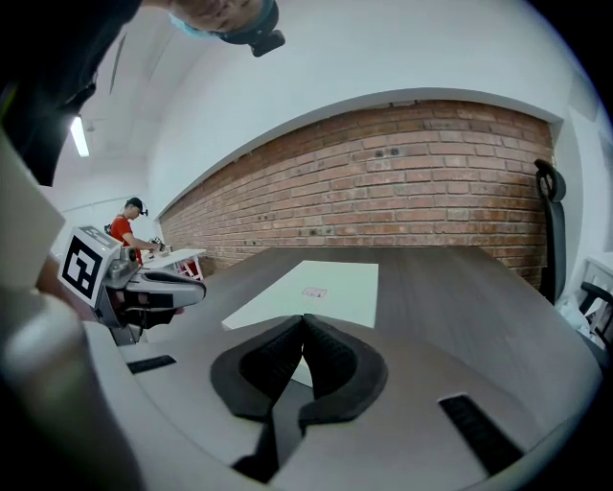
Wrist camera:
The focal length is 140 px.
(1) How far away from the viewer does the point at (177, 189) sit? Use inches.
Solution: approx. 52.7 inches
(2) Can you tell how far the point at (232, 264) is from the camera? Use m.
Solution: approx. 1.315 meters
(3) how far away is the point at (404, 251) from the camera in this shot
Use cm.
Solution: approx. 56.8 centimeters
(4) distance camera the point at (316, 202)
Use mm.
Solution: approx. 771 millimeters
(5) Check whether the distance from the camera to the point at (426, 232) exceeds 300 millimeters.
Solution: yes
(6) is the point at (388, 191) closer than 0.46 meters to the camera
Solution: no
